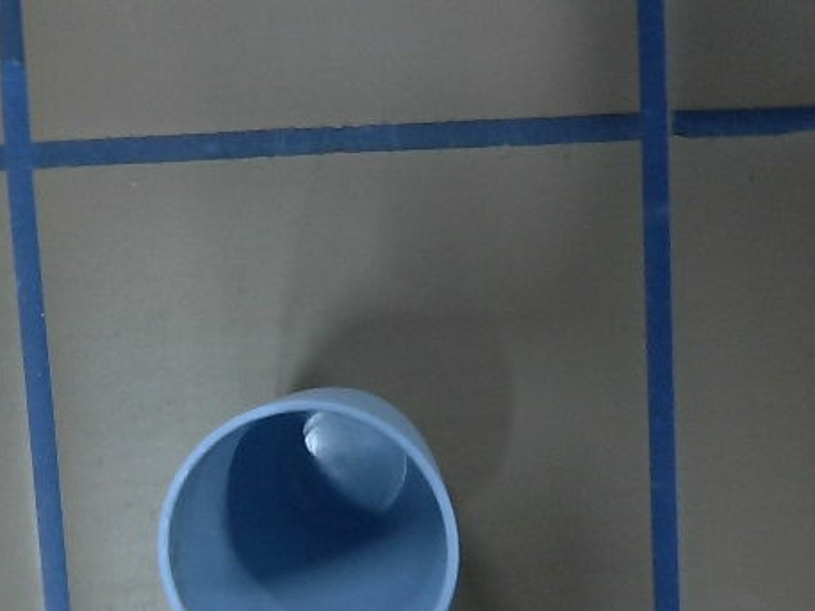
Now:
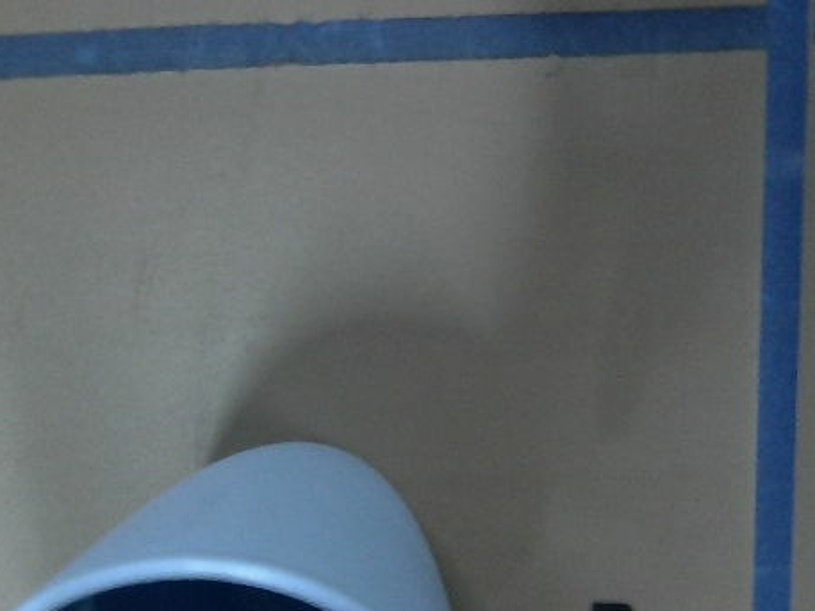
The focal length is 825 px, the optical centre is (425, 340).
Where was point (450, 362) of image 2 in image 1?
[442, 342]
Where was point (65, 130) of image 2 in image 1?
[196, 194]
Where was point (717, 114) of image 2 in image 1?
[611, 181]
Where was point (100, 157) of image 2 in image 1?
[219, 211]
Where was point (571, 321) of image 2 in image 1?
[521, 314]
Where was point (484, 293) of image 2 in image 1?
[464, 296]
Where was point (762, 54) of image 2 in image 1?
[638, 142]
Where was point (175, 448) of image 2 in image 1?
[262, 400]
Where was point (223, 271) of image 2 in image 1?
[295, 283]
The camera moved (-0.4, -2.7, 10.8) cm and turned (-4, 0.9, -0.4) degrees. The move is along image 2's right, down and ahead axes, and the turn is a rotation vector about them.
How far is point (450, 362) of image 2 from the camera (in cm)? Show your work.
In image 1: (442, 342)
Lens distortion: small
With the camera's turn undone = (442, 342) rotated by (4, -0.9, 0.4) degrees = (429, 284)
Parallax in y = 284 - 362 = -78 px
Pixels from centre = 284 - 340 = -56 px
Depth = (focal length · move down - pixels from centre · move ahead) / parallax = (825 · (-2.7) - (-56) · 10.8) / (-78) = (-2227.5 - (-604.8)) / (-78) = -1622.7 / (-78) = 20.8 cm
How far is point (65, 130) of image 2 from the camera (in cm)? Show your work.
In image 1: (196, 194)
Lens distortion: small
With the camera's turn undone = (196, 194) rotated by (4, -0.9, 0.4) degrees = (180, 131)
Parallax in x = 180 - 65 = 115 px
Pixels from centre = 180 - 425 = -245 px
Depth = (focal length · move right - pixels from centre · move ahead) / parallax = (825 · (-0.4) - (-245) · 10.8) / 115 = (-330 - (-2646)) / 115 = 2316 / 115 = 20.1 cm
